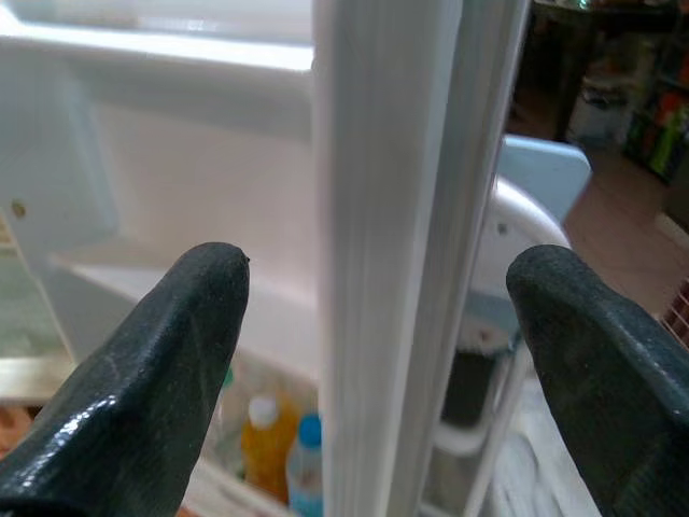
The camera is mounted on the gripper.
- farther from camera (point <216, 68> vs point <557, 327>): point <216, 68>
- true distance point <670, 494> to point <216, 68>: 10 inches
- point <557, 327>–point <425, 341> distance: 7 inches
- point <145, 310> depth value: 3 inches
